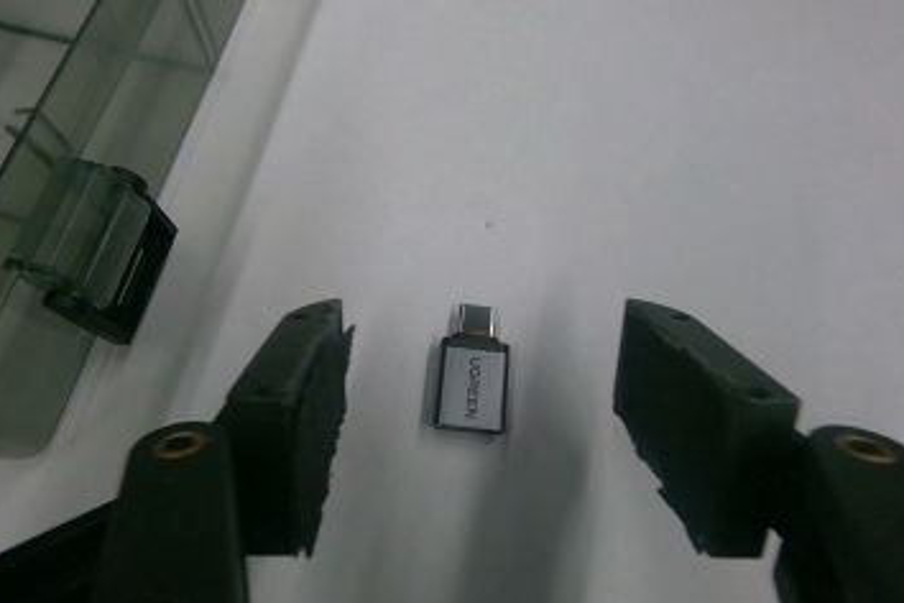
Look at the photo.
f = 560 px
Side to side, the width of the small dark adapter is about 0.5 inches.
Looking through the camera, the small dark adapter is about 4.5 inches away.
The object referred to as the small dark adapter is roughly 1.1 inches long.
